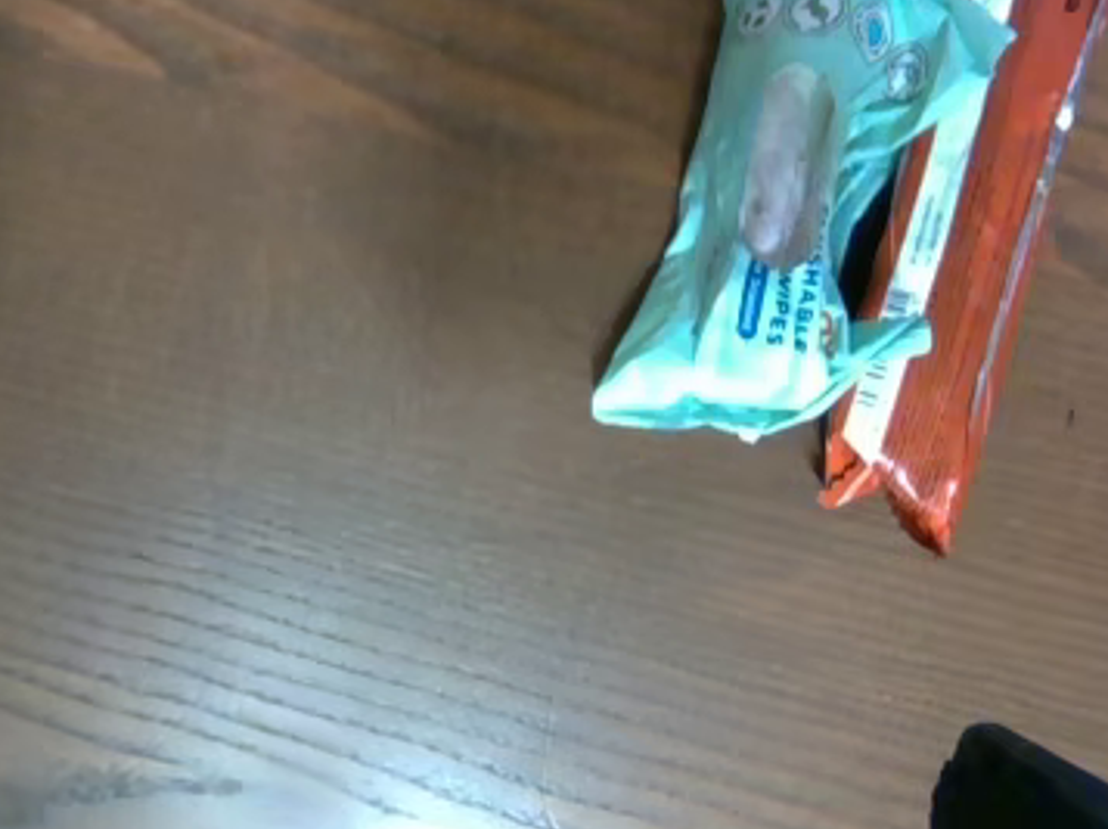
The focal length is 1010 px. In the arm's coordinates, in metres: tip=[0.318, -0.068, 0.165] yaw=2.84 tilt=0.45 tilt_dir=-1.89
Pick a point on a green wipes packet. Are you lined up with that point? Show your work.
Green wipes packet: pixel (858, 54)
Going straight down, the gripper lands at: (436, 544)
Error right in the picture ≈ 0.092 m
Error up in the picture ≈ 0.115 m
Picture right, in the arm's axes = (cos(yaw), sin(yaw)) = (cos(2.84), sin(2.84)) = (-0.955, 0.297)
Picture up, in the arm's axes = (-sin(yaw), cos(yaw)) = (-0.297, -0.955)
Move = error right * picture right + error up * picture up = 0.092 * (-0.955, 0.297) + 0.115 * (-0.297, -0.955) = (-0.122, -0.083) m
New position = tip + move = (0.318, -0.068) + (-0.122, -0.083) = (0.196, -0.151) m
Length of the move = sqrt((-0.122)^2 + (-0.083)^2) = 0.148 m
Lined up (within 0.02 m)? 0.148 >= 0.02, so no
